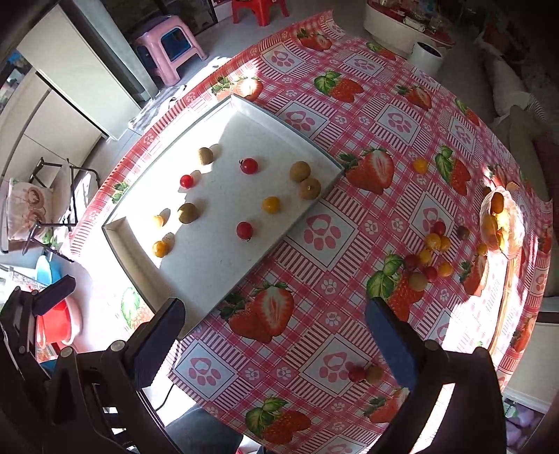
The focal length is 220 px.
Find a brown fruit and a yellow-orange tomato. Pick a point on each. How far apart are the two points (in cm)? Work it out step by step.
Brown fruit: pixel (299, 170), depth ~ 25.8 cm
Yellow-orange tomato: pixel (420, 164), depth ~ 25.3 cm
Difference across the image ~ 18.7 cm
Depth difference = 25.8 - 25.3 = 0.5 cm
Distance = sqrt(difference across the image**2 + depth difference**2) = sqrt(18.7**2 + 0.5**2) = 18.7 cm
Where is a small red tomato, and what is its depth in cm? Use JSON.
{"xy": [249, 166], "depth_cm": 26.5}
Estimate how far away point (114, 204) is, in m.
0.278
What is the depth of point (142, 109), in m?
1.047
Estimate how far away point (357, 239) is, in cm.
25.9
